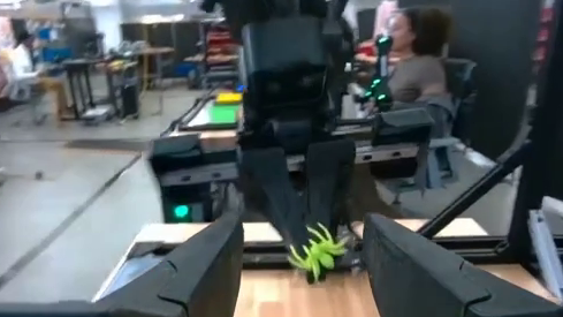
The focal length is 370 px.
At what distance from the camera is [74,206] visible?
3.02 metres

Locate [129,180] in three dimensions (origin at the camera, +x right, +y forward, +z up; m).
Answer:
(-1.481, 3.589, -0.214)

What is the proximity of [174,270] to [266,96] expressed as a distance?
179 millimetres

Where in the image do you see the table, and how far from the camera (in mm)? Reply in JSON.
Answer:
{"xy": [290, 316], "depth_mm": 582}

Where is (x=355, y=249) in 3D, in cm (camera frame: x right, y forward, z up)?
(13.9, 70.8, -17.3)

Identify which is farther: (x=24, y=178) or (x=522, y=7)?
(x=24, y=178)

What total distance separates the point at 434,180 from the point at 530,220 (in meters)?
1.50

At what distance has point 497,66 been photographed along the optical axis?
3353 millimetres

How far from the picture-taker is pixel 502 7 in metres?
3.27

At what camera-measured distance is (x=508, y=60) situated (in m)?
3.25

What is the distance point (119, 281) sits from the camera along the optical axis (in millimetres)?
593

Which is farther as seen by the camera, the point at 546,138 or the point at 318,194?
the point at 546,138

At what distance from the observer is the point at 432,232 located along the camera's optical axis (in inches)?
26.83

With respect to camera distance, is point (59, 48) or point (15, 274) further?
point (59, 48)

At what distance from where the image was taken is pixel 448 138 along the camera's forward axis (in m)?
2.08

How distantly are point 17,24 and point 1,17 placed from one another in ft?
0.68

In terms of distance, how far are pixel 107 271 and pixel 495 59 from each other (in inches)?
139.38

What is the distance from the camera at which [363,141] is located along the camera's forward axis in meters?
0.25
